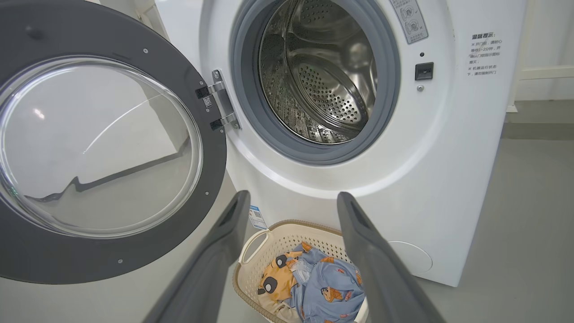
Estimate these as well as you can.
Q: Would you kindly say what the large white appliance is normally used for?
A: Washing clothes.
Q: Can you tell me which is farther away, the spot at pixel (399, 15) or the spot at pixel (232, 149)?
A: The spot at pixel (232, 149) is further.
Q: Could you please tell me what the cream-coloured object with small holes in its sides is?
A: A laundry basket.
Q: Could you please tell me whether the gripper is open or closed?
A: It is open.
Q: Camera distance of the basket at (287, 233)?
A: That's 22.5 in.
